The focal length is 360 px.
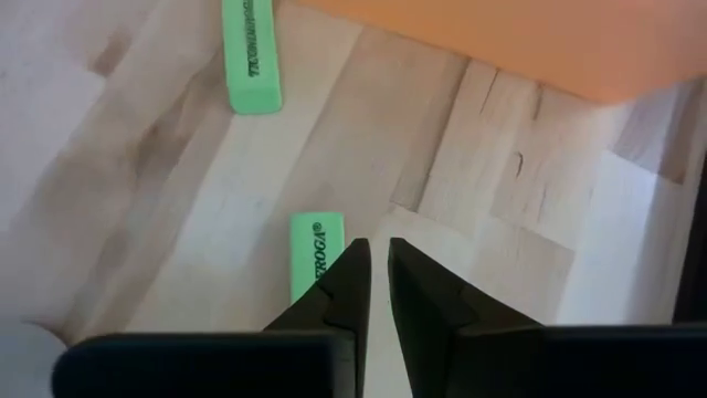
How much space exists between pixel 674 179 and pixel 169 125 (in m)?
0.242

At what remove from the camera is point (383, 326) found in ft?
0.488

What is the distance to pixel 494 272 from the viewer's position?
15.9 centimetres

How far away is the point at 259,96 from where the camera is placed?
0.155m

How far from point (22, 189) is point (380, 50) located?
163 millimetres

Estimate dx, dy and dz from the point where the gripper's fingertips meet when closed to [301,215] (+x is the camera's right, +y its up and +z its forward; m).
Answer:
(-0.031, 0.012, 0.038)

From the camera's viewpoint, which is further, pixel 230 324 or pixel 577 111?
pixel 577 111

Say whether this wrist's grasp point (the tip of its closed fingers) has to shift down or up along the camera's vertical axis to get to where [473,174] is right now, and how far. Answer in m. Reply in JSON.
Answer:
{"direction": "up", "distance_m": 0.030}

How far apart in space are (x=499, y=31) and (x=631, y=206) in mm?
106

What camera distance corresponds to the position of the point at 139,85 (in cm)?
15.7

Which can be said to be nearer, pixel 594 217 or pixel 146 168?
pixel 146 168

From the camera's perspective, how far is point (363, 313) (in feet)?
0.231

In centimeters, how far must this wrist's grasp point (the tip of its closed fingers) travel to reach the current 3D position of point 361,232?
4.7

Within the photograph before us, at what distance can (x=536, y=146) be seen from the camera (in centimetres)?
17.5

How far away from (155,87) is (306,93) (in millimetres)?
66

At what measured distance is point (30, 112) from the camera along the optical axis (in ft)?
0.488

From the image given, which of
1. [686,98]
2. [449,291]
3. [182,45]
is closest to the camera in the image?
[449,291]

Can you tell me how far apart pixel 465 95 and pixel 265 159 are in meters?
0.100

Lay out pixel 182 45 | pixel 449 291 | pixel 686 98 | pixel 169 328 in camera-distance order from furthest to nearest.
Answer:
pixel 686 98
pixel 182 45
pixel 169 328
pixel 449 291

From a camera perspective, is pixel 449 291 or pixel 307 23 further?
pixel 307 23

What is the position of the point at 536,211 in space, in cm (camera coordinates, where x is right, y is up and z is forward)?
(8.6, -0.6, 16.8)

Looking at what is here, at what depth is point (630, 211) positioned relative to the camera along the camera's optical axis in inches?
6.84

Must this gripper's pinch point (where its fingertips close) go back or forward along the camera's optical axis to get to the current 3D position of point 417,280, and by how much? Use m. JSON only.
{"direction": "back", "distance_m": 0.028}

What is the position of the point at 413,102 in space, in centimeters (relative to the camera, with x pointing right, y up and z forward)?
(3.0, 4.5, 17.1)

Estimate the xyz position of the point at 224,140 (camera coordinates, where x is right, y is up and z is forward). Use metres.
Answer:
(-0.054, 0.025, 0.156)

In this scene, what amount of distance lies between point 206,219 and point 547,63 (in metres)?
0.168

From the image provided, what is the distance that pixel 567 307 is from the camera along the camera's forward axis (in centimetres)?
16.0
